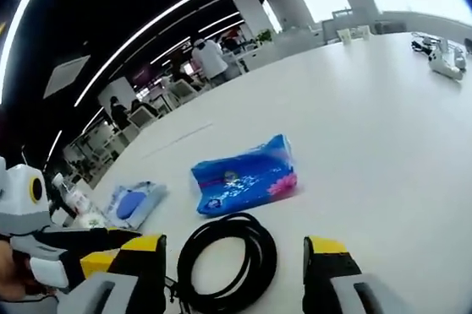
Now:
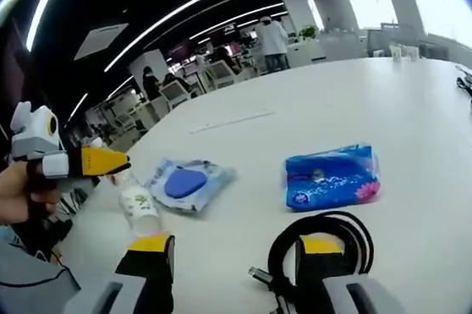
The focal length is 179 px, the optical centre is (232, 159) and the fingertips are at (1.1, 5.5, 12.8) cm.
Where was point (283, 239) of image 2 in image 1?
[191, 246]
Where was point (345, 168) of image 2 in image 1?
[258, 164]
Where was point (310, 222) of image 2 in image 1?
[217, 227]
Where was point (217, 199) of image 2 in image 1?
[151, 215]
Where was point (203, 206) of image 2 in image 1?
[141, 223]
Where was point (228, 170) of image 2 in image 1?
[160, 186]
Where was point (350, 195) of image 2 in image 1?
[262, 193]
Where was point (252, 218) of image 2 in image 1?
[173, 229]
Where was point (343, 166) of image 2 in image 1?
[256, 163]
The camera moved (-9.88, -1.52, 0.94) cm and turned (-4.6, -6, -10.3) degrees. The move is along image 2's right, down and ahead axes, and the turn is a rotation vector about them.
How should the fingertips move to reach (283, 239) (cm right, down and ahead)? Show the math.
In image 1: (191, 246)
Lens distortion: too large to triangulate
Depth by eye ≈ 18.1 cm
Right of the camera ≈ 5.7 cm
Down from the camera ≈ 9.0 cm
From the fingertips = (right, down, depth) - fingertips = (5.7, 9.0, 18.1) - (1.1, 5.5, 12.8) = (4.6, 3.5, 5.3) cm
Would closing now pinch that exact spot? no
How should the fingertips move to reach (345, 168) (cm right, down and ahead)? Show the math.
In image 1: (258, 164)
Lens distortion: too large to triangulate
Depth by eye ≈ 20.9 cm
Right of the camera ≈ 15.4 cm
Down from the camera ≈ 1.2 cm
From the fingertips = (right, down, depth) - fingertips = (15.4, 1.2, 20.9) - (1.1, 5.5, 12.8) = (14.3, -4.3, 8.1) cm
Would closing now pinch that exact spot? no
